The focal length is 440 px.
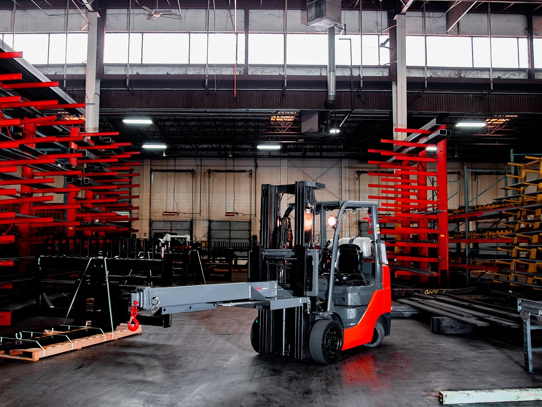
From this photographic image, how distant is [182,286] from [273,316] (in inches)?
92.6

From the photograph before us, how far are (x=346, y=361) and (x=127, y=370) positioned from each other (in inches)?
133

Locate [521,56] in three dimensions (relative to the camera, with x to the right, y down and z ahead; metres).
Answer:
(11.97, -7.02, 21.79)

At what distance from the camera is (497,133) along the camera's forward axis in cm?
2572

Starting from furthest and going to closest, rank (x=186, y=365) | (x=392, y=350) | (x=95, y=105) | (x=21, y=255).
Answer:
(x=95, y=105)
(x=21, y=255)
(x=392, y=350)
(x=186, y=365)

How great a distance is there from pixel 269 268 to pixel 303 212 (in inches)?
47.5

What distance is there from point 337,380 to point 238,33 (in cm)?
1812

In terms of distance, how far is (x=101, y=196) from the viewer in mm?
17448

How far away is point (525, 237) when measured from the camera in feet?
41.3

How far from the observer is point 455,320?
9289 millimetres

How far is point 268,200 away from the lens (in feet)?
24.6

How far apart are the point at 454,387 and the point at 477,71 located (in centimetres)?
1923

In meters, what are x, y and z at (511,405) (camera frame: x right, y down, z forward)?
(2.79, 2.35, 5.33)

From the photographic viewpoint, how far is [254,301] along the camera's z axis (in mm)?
6032

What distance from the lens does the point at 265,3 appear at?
2093cm

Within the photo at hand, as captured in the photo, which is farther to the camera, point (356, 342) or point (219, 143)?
point (219, 143)

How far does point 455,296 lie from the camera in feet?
39.7

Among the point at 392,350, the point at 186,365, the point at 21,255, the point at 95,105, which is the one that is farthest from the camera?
the point at 95,105

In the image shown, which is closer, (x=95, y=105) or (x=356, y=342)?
(x=356, y=342)

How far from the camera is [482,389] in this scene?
5849 millimetres

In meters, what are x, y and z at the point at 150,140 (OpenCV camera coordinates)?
(-7.42, -3.84, 26.53)

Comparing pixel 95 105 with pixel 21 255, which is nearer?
pixel 21 255

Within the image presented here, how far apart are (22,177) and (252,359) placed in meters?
9.19
